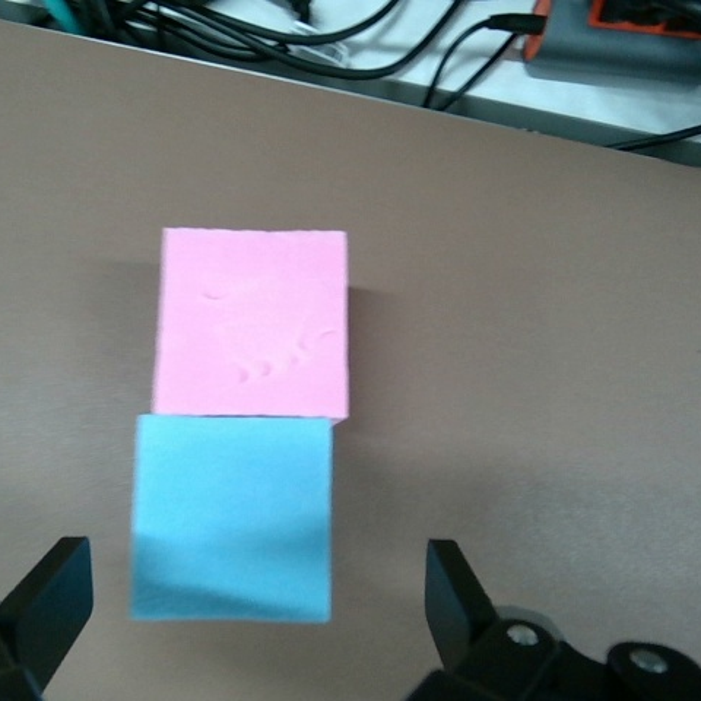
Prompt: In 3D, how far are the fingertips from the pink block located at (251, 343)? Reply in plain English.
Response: 6.9 centimetres away.

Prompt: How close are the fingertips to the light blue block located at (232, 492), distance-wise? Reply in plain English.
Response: About 2.4 centimetres straight-line.

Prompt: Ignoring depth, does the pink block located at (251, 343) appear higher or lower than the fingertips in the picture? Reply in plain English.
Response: The pink block located at (251, 343) is higher in the picture.

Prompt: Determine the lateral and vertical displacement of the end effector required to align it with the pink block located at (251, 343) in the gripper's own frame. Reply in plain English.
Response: Move the gripper 0.3 centimetres left and 6.5 centimetres up.

